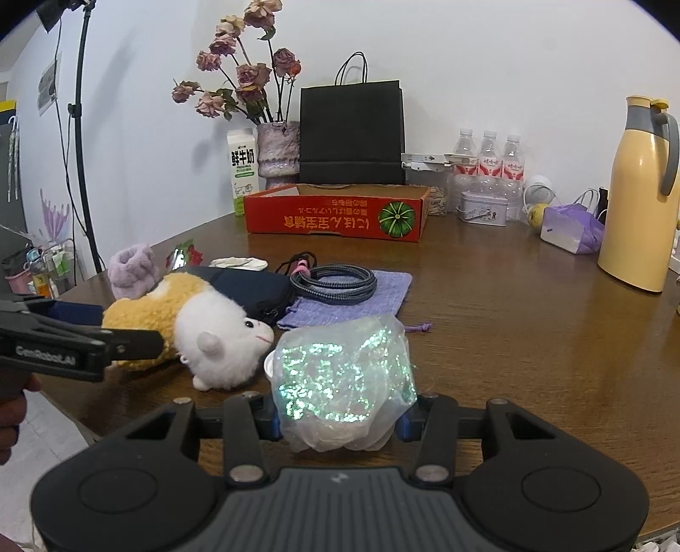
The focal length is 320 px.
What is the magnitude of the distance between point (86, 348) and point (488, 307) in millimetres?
329

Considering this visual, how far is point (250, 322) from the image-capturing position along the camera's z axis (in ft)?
0.69

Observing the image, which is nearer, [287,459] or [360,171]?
[287,459]

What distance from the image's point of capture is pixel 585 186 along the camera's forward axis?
24.44 inches

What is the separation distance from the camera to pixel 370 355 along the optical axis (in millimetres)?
108

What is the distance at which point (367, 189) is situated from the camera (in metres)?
0.70

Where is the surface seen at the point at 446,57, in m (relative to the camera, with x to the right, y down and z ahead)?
(0.272, -0.645, 0.592)

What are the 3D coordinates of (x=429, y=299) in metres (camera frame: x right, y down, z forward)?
(0.090, -0.008, 0.315)

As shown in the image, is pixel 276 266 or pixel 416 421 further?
pixel 276 266

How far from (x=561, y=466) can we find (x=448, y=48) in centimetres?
90.8

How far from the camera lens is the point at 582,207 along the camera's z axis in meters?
0.49

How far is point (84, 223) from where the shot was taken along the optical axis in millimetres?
1222

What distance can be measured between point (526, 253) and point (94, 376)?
0.56m

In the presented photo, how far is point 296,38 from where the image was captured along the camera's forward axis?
660mm

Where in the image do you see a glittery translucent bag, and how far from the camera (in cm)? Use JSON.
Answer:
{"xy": [344, 374], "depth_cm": 10.4}

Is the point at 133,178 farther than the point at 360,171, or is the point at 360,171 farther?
the point at 133,178

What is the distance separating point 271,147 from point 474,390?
29.48 inches

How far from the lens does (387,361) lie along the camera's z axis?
0.351 ft
